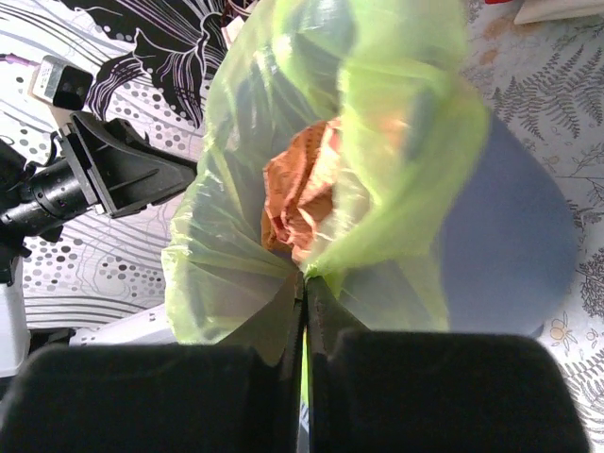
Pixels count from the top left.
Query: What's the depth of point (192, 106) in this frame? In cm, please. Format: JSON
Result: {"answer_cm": 81.8}
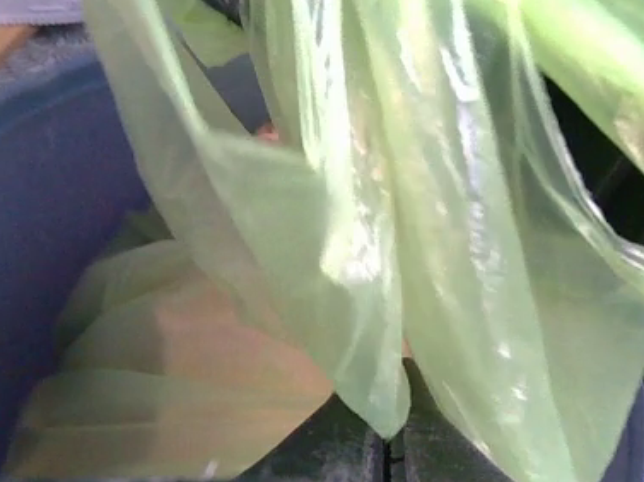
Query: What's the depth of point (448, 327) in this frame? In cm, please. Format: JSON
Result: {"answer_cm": 11.1}
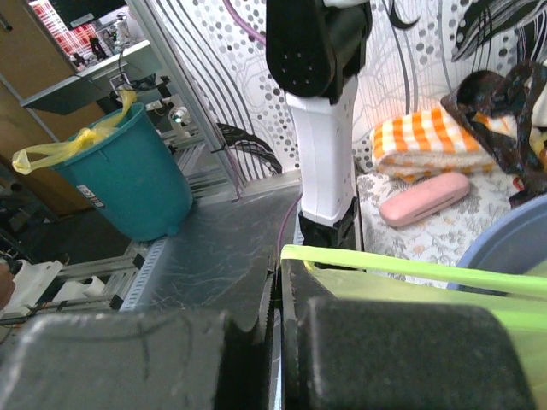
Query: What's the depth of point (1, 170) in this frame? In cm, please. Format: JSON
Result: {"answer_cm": 282.3}
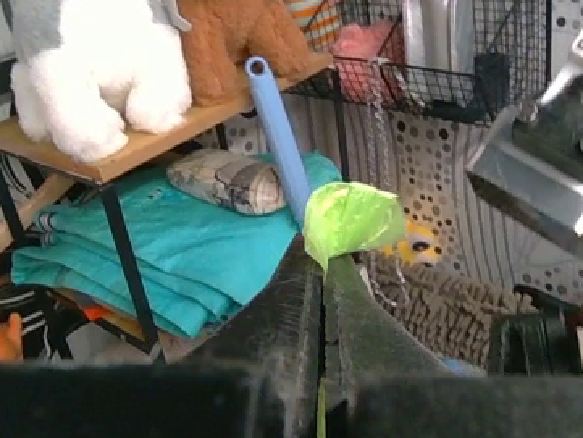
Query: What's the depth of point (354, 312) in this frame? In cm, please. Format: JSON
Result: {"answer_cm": 10.0}
